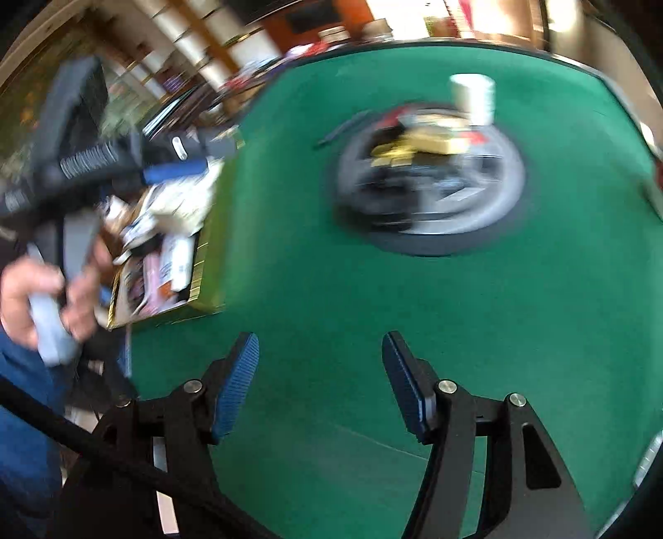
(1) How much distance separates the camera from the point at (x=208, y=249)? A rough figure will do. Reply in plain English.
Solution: Roughly 25 cm from the viewpoint.
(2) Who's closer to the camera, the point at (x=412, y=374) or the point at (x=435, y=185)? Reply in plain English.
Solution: That's the point at (x=412, y=374).
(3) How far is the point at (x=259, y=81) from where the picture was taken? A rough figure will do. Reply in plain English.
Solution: Depth: 177 cm.
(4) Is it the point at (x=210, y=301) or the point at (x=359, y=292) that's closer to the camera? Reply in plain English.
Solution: The point at (x=359, y=292) is closest.
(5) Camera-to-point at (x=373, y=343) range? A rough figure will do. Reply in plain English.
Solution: Somewhere near 18 cm.
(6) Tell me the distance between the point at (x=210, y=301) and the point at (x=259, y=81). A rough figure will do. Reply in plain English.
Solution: About 234 cm.
